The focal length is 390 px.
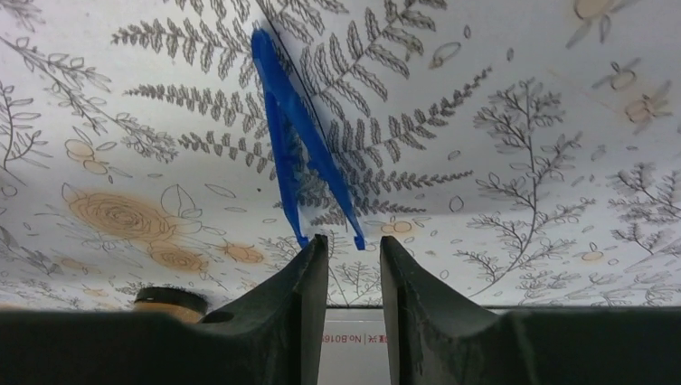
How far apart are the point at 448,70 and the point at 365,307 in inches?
7.15

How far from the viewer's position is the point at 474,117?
0.374ft

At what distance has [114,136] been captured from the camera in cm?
13.2

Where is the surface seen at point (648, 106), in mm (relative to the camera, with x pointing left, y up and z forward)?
(-87, 24, 106)

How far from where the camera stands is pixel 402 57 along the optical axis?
0.326 ft

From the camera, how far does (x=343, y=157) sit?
13.3 cm

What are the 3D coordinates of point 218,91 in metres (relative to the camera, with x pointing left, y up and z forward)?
(0.035, 0.029, 0.114)

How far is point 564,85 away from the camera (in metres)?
0.102

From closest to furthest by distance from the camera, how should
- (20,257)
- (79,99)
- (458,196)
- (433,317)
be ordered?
1. (433,317)
2. (79,99)
3. (458,196)
4. (20,257)

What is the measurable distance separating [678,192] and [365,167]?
0.114m

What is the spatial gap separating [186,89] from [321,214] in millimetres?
73

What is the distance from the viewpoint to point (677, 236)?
159mm

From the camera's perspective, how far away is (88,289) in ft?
0.852

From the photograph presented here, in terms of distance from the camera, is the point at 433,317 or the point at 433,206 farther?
the point at 433,206

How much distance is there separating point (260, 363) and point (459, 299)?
0.048m

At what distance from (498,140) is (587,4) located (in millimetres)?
45

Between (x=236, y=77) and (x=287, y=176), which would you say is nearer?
(x=236, y=77)

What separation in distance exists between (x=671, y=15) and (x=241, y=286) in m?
0.225

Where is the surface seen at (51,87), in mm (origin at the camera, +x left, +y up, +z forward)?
(85, 31, 117)

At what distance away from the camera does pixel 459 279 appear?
0.208 m

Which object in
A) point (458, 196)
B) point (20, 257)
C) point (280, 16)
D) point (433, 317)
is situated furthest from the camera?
point (20, 257)

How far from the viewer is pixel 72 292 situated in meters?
0.266

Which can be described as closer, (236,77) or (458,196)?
(236,77)
